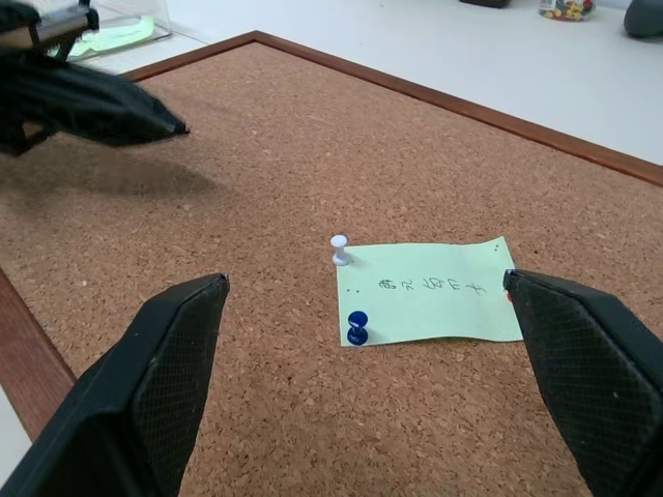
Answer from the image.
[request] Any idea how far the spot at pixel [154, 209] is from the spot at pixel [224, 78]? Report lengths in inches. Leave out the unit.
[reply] 6.4
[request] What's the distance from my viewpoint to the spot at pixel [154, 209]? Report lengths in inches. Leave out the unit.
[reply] 8.0
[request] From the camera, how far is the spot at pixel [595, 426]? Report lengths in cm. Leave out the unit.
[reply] 6.9
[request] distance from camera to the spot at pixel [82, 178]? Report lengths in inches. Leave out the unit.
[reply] 8.8
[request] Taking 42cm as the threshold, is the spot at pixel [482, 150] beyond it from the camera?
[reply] No
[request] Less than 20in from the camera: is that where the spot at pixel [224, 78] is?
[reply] Yes
